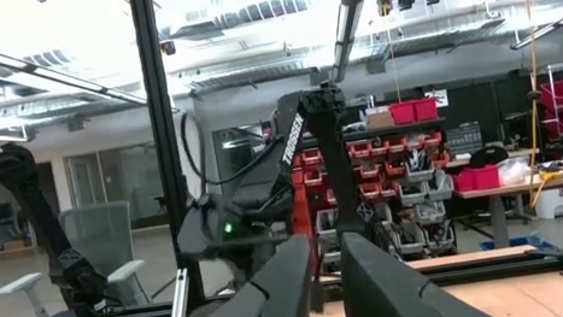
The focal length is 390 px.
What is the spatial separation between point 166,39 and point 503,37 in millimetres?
3631

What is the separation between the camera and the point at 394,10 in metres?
4.02

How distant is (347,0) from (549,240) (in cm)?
239.7

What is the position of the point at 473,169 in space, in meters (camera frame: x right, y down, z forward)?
(1.075, 0.062, 2.184)

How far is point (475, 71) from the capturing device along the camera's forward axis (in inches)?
174.21

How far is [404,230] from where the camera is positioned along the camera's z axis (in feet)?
7.27

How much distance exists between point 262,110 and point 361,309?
448.4cm

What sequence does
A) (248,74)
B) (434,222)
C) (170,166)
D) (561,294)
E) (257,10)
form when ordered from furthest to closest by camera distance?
(248,74) > (257,10) > (434,222) > (170,166) > (561,294)

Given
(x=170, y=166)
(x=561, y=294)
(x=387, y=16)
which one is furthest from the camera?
(x=387, y=16)

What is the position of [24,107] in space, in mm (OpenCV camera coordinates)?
(-2880, -565, 4413)

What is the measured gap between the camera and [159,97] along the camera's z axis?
76.0cm

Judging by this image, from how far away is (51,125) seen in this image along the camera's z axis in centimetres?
460.8

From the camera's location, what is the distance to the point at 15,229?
14.824 ft

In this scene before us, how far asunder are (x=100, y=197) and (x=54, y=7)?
7.031 ft

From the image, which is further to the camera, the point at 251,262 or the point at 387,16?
the point at 387,16

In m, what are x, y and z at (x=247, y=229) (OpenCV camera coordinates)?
(-0.040, 0.085, 0.466)

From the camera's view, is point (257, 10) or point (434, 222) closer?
point (434, 222)

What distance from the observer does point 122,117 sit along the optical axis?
460.2 centimetres

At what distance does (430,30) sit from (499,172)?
253.0cm

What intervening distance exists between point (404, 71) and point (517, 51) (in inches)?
49.58

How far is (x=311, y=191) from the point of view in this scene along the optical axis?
2343 mm

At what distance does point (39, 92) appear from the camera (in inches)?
169.29

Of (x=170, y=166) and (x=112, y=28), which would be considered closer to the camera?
(x=170, y=166)
